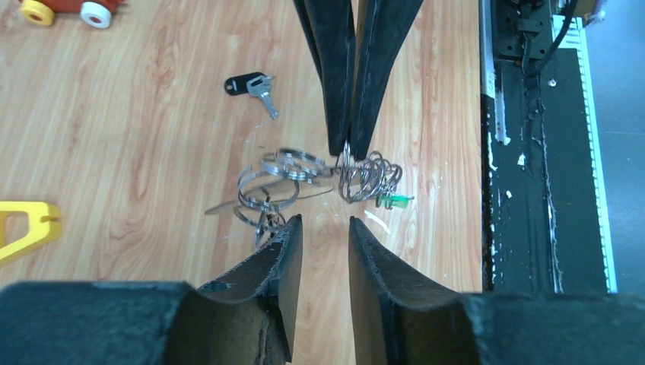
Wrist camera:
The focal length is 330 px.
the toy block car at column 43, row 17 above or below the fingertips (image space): above
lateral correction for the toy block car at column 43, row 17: left
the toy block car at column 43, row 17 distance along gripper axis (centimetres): 29.4
